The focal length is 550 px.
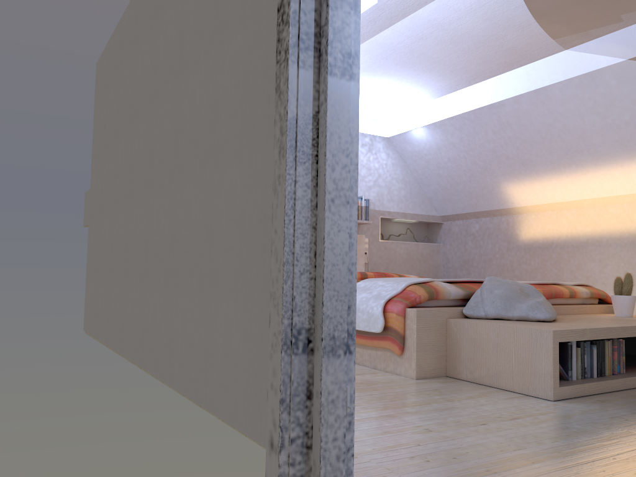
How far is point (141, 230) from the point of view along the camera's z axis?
3.20 m

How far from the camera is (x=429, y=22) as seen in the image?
4.03 metres

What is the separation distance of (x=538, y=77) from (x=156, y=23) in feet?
10.8

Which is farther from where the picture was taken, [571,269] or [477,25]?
[571,269]

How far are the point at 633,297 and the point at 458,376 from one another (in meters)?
1.35

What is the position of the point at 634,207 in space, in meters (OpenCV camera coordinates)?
(2.87, -0.28, 5.00)

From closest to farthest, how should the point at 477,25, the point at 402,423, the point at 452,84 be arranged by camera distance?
the point at 402,423 < the point at 477,25 < the point at 452,84

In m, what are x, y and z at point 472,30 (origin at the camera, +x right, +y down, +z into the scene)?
(1.16, -1.56, 4.13)

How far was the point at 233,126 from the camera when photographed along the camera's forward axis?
2061 millimetres

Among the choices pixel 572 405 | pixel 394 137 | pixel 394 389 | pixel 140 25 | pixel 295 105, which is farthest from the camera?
pixel 394 137

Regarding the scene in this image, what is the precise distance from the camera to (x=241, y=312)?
1.91 meters

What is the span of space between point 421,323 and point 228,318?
1.22 meters

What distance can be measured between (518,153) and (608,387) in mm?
3369

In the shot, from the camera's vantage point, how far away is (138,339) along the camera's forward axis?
312 cm

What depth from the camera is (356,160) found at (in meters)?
1.37

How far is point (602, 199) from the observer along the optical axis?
521 centimetres

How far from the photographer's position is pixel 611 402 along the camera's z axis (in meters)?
2.38

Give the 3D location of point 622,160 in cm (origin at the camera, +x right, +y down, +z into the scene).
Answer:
(265, -68, 479)

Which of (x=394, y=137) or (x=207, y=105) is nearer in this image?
(x=207, y=105)

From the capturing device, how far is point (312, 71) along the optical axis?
1341 mm

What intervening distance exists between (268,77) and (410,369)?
1717 millimetres

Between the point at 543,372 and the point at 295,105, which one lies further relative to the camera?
the point at 543,372

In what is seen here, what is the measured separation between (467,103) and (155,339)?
401cm
